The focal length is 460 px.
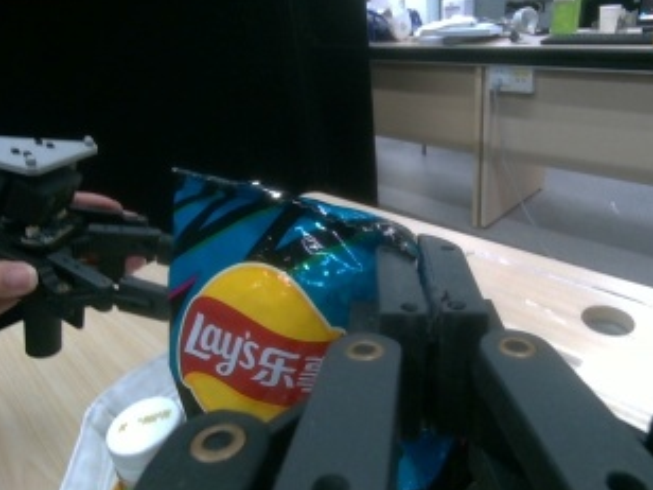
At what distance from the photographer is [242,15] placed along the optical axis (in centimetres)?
148.2

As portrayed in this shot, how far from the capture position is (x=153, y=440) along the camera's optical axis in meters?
0.189

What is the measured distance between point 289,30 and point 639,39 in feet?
3.566

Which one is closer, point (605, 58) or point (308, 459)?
point (308, 459)

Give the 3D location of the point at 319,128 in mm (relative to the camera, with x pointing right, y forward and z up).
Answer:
(-22, 1667, 419)

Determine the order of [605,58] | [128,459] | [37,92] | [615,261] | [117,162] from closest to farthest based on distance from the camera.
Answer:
1. [128,459]
2. [605,58]
3. [37,92]
4. [117,162]
5. [615,261]

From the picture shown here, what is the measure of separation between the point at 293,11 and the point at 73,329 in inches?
49.36

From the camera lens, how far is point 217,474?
0.170 feet

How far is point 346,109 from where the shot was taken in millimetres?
1559

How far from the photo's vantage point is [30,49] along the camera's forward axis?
1.182 m

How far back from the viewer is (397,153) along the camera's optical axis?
9.421 feet

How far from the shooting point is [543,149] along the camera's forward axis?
1.593 m

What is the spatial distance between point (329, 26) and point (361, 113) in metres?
0.283

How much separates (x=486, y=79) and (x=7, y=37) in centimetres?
140.2

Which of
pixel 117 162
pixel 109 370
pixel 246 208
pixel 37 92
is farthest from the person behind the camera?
pixel 117 162

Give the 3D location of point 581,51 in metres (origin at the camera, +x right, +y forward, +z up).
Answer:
(0.563, 0.959, 0.426)

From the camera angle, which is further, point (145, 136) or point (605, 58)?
point (145, 136)

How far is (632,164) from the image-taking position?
1398 millimetres

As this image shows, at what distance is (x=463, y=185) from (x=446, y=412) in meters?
2.376

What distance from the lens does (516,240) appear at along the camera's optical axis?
183.8 centimetres

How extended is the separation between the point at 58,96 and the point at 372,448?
1.433 meters

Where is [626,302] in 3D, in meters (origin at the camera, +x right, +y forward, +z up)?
(0.320, 0.460, -0.061)

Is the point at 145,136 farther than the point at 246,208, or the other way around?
the point at 145,136
